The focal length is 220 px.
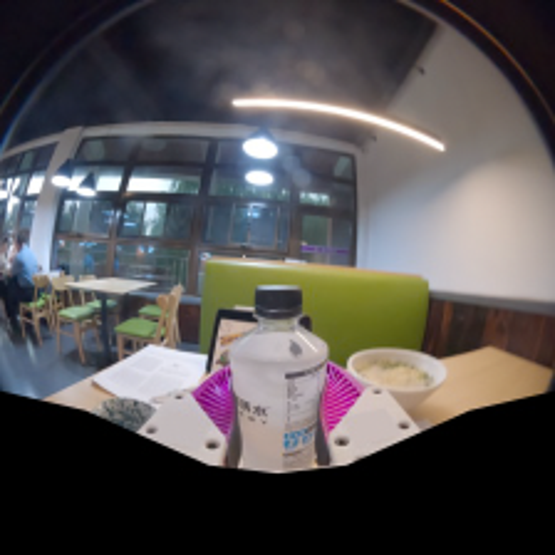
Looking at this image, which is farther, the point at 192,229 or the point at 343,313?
the point at 192,229

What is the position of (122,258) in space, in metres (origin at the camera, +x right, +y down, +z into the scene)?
(-2.278, -0.253, 2.541)

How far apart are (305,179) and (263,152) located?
48.86 inches

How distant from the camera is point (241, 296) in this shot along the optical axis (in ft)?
3.362

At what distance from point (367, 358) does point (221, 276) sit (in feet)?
2.635

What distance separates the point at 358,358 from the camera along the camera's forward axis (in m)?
0.377

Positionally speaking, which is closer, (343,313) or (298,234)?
(343,313)

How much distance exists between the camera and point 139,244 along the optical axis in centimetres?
259.3

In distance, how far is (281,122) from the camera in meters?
2.377

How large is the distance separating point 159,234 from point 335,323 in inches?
103.89

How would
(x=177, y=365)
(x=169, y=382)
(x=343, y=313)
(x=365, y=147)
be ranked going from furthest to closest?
(x=365, y=147), (x=343, y=313), (x=177, y=365), (x=169, y=382)

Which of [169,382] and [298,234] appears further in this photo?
[298,234]

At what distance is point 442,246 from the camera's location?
1.129 metres

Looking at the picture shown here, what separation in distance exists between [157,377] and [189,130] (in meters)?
3.062

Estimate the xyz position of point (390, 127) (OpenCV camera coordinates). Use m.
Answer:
(0.588, -0.786, 0.816)

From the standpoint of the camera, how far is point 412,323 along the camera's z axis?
107.5 centimetres

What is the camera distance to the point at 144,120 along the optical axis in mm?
2044

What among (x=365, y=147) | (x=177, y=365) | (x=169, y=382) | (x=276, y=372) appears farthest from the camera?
(x=365, y=147)

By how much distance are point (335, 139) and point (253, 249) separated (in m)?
1.985

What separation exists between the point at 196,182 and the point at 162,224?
0.763 m

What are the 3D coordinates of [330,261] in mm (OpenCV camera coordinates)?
(708, -204, 2898)

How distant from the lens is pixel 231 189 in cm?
275.3

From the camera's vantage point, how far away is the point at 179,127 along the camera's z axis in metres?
2.217
